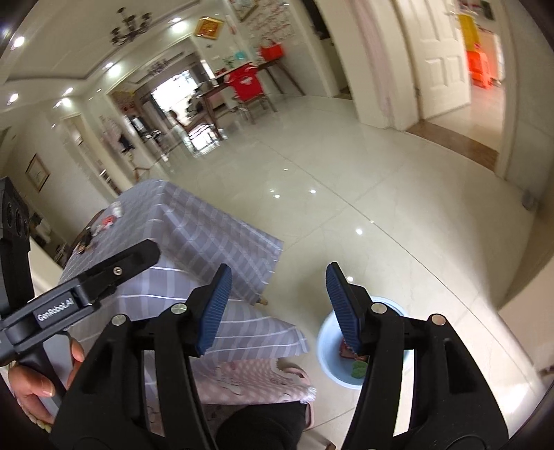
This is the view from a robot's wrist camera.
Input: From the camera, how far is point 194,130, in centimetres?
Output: about 305 cm
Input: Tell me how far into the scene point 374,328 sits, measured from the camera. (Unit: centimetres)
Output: about 7 cm
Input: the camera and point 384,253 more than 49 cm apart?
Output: yes
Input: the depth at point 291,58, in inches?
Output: about 95 in
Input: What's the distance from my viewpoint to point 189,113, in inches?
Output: about 165 in
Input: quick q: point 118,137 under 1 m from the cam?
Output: no
